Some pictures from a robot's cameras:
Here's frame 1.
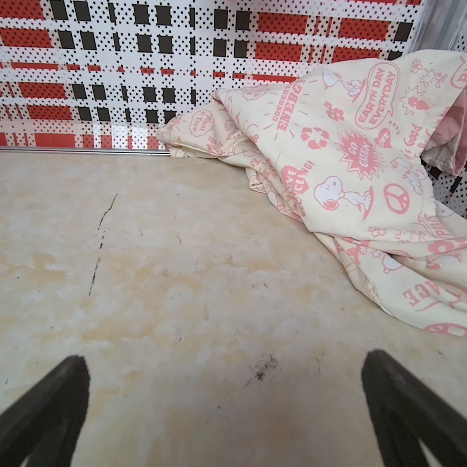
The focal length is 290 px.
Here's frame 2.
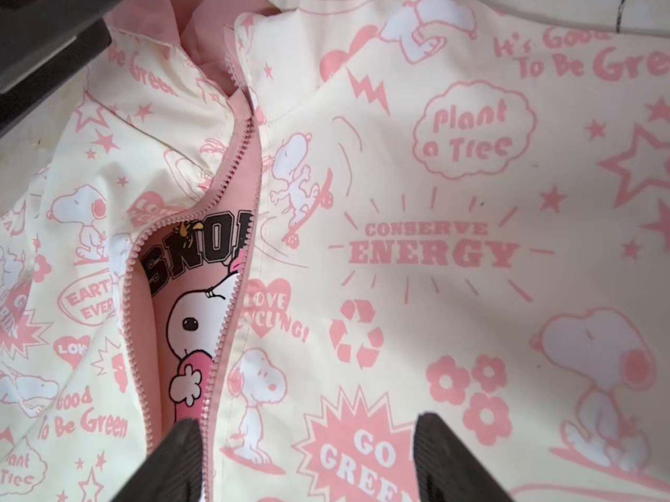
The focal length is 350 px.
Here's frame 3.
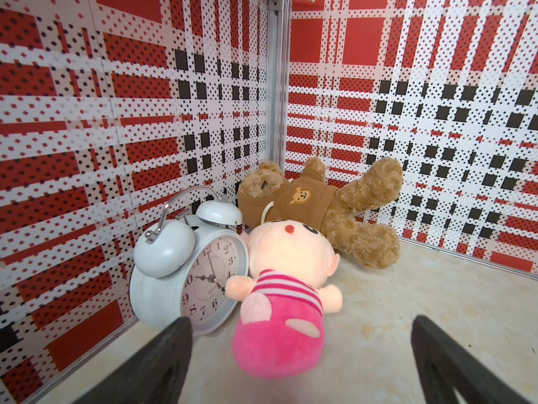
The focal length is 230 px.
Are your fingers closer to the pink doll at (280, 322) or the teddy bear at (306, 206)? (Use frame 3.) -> the pink doll
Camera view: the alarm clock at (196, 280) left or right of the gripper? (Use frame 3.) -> left
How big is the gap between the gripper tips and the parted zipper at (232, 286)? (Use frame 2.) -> approximately 124mm
